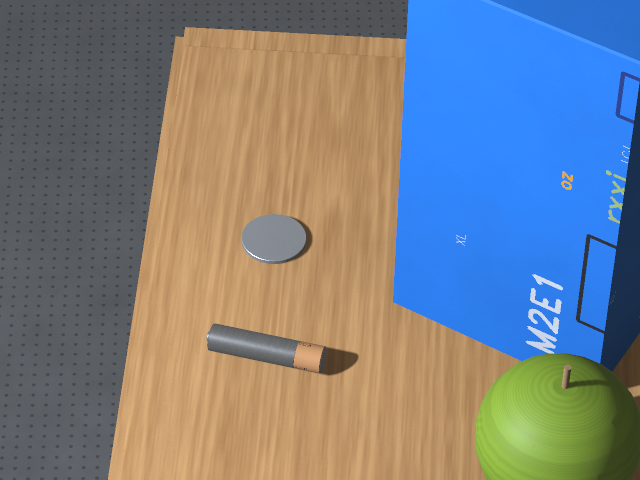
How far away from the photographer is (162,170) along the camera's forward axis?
105.8cm

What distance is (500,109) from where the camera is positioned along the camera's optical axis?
907mm

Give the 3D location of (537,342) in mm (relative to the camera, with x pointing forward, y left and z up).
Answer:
(977, -81, -38)

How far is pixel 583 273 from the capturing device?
93.8cm

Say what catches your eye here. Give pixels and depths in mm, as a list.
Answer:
- battery (266, 348): 981 mm

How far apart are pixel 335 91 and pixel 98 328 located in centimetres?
156.2

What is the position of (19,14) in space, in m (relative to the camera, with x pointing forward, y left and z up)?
(2.953, 0.339, 0.254)

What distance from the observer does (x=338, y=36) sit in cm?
111.4

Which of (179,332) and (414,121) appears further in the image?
(179,332)

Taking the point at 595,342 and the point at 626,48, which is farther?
the point at 595,342

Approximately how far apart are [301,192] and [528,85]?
0.590ft

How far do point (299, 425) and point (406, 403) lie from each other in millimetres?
41

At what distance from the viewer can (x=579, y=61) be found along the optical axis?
2.860ft

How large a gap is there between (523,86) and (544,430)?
0.389ft

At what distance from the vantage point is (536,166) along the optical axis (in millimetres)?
916

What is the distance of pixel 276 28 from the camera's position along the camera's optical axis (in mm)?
2943

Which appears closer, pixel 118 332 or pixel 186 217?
pixel 186 217

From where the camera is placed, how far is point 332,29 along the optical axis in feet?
9.66
